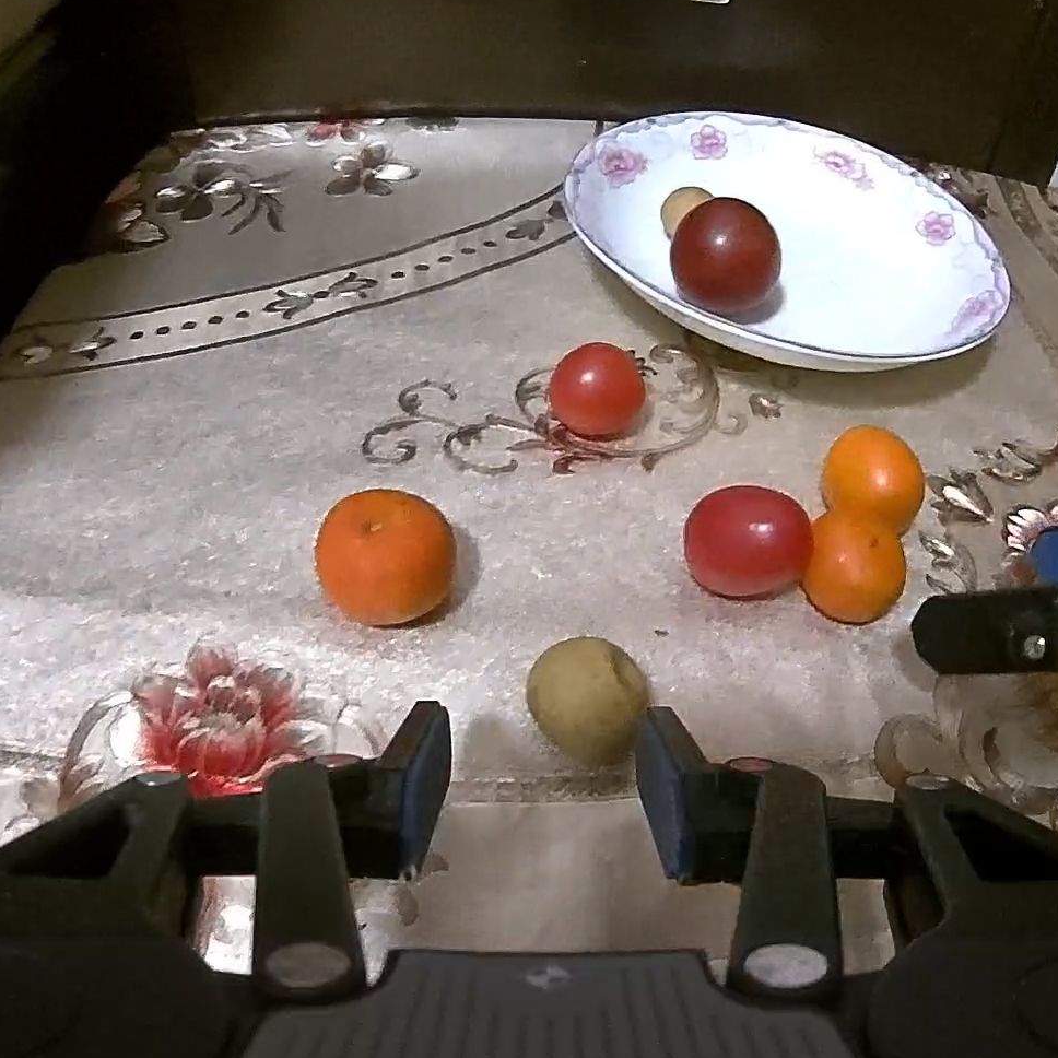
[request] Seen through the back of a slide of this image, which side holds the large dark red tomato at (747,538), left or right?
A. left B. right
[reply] A. left
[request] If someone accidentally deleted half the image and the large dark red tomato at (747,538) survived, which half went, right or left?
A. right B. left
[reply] B. left
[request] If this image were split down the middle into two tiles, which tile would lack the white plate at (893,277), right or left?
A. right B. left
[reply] B. left
